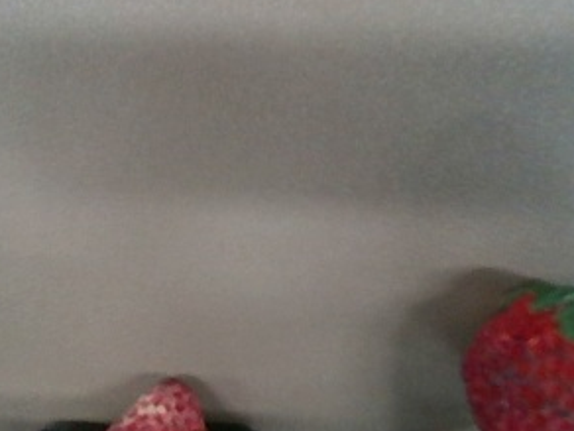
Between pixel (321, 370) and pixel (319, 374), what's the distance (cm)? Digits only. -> 0.1
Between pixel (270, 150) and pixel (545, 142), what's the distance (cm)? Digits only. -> 5.1
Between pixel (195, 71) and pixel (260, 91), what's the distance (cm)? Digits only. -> 1.2
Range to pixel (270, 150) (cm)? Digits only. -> 14.2
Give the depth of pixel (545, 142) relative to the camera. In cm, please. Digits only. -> 14.6
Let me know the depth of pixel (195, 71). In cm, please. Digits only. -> 13.7
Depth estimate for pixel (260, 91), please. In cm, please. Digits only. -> 13.9
